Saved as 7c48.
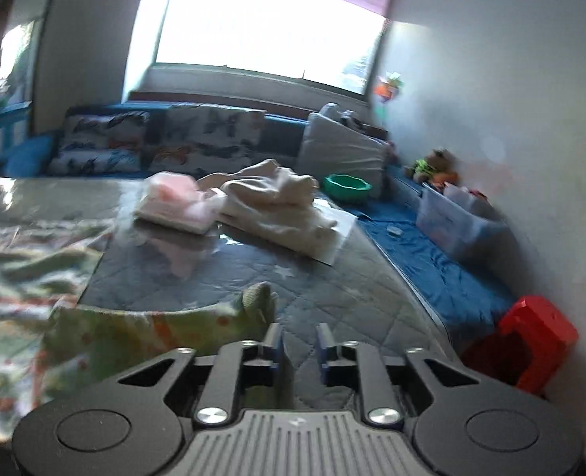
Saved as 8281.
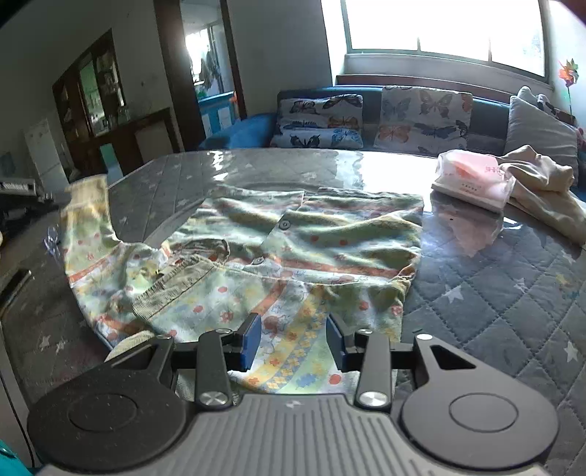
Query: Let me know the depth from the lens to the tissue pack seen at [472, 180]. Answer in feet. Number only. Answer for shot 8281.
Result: 1.1
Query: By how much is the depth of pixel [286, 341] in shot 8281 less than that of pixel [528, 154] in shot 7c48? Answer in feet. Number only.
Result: 2.9
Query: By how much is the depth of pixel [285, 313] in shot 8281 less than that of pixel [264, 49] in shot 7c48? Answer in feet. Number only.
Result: 7.0
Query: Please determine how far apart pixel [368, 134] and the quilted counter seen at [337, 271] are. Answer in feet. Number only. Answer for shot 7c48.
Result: 7.0
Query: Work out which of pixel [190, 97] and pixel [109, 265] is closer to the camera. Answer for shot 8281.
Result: pixel [109, 265]
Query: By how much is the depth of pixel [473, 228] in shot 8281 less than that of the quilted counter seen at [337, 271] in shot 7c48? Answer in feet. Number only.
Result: 0.3
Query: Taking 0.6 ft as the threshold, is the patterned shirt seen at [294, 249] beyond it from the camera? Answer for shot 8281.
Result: yes
